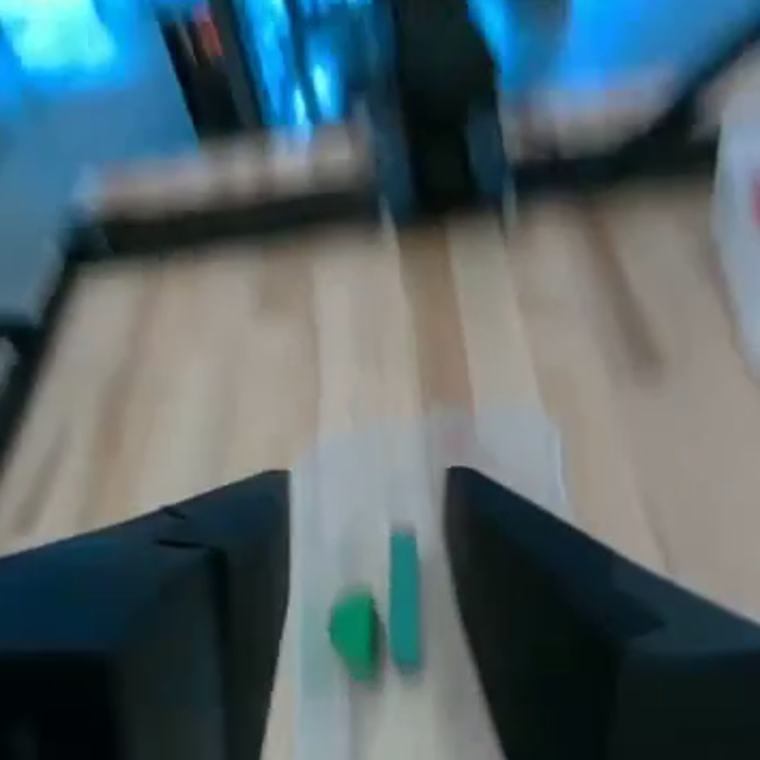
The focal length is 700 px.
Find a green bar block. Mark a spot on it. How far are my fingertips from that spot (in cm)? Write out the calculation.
Where the fingertips would meet: pixel (367, 502), depth ≈ 11.0 cm
Green bar block: pixel (404, 591), depth ≈ 39.3 cm
Ahead = object depth − fingertip depth = 39.3 − 11.0 = 28.3 cm
Right of the fingertips ≈ 4.7 cm
Down from the fingertips ≈ 10.0 cm
Distance = √(ahead² + right² + down²) = √(28.3² + 4.7² + 10.0²) = 30.4 cm
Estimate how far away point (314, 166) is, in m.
0.700
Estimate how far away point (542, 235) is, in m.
0.585
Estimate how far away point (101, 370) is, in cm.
58.7
